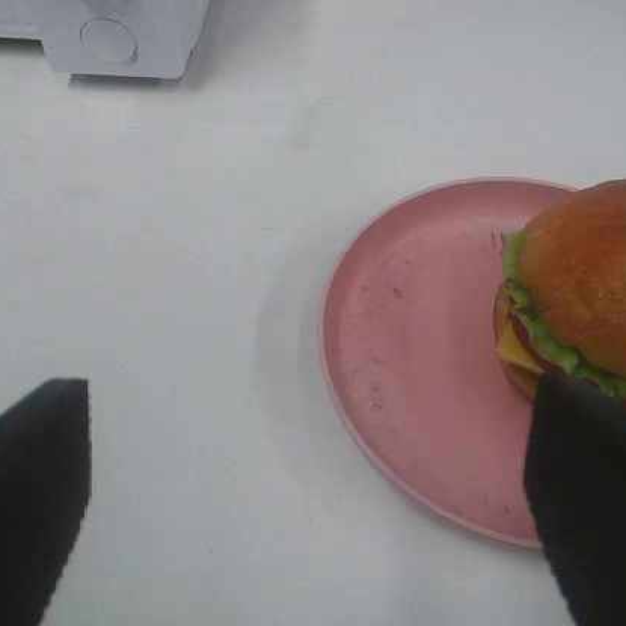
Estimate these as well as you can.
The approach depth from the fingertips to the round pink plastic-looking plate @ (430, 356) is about 9.4in.
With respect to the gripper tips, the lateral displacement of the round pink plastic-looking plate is 2.7in to the right.
